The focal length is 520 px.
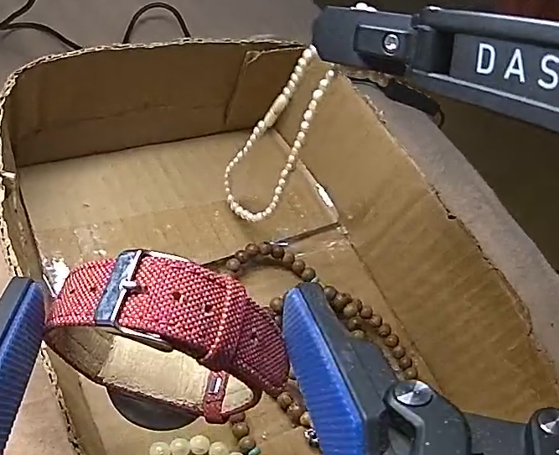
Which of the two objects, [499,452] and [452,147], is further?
[452,147]

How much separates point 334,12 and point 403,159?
4.00 inches

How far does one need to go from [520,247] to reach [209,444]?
0.864ft

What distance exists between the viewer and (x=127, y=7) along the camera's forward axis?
13.39 inches

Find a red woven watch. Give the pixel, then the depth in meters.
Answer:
(168, 324), 0.101 meters

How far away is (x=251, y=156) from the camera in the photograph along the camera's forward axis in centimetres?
28.7

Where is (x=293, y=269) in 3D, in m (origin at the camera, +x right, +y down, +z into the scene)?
(0.007, 0.020, 0.251)

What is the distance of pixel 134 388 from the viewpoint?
5.29 inches

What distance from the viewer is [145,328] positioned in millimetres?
99

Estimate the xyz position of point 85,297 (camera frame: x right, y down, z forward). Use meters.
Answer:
(-0.040, 0.016, 0.104)

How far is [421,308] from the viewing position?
0.250 meters

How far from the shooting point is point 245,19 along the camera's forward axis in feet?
1.260

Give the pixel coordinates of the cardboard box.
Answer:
[433,183]

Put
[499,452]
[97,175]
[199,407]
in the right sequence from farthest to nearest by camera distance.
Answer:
[97,175]
[199,407]
[499,452]

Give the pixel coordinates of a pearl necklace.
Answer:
[276, 150]

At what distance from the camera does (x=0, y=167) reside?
15.9 centimetres

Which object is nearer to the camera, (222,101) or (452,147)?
(222,101)

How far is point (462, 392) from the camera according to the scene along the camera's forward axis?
0.766 ft

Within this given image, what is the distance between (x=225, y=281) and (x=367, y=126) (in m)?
0.167

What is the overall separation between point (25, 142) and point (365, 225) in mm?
176
